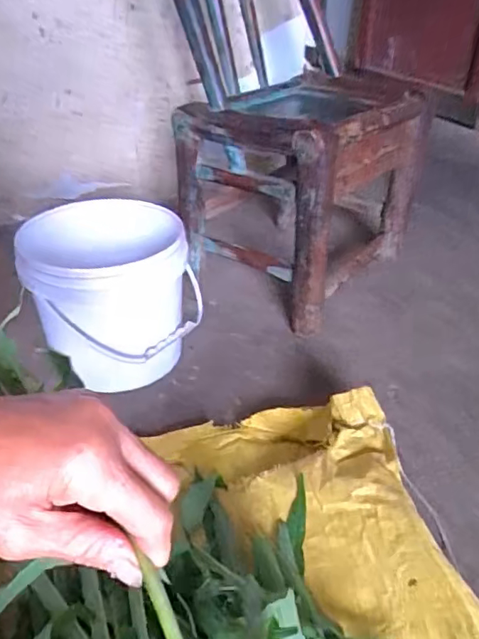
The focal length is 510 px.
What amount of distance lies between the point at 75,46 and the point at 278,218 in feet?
1.619

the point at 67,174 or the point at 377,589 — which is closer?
the point at 377,589

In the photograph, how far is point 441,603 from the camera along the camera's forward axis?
1.377 ft

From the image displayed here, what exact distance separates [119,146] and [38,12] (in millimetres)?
270

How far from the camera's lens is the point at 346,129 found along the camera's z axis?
27.05 inches

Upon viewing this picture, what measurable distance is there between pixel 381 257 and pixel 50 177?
661 mm

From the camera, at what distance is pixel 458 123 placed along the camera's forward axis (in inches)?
71.45

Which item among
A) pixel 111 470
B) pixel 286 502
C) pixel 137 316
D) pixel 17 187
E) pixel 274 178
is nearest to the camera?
pixel 111 470

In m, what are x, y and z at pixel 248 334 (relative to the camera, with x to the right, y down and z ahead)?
(0.014, 0.024, 0.812)

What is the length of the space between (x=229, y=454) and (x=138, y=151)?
67.4 cm

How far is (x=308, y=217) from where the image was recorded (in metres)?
0.699

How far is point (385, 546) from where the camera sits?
463mm

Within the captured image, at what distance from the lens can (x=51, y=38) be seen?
2.763 ft

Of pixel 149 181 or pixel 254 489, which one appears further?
pixel 149 181

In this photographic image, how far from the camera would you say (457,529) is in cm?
54.1

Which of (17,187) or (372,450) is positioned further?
(17,187)

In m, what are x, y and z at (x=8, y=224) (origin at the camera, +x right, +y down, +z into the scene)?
(-0.478, -0.196, 1.051)

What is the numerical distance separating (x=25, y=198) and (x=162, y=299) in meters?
0.519

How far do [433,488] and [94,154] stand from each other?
857 millimetres

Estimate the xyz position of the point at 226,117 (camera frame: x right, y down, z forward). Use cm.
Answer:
(-1.8, -27.6, 69.7)

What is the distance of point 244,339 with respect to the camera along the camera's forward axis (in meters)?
0.806

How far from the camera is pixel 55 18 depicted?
81.3cm

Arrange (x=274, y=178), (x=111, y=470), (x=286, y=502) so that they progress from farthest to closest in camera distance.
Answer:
(x=274, y=178) > (x=286, y=502) > (x=111, y=470)
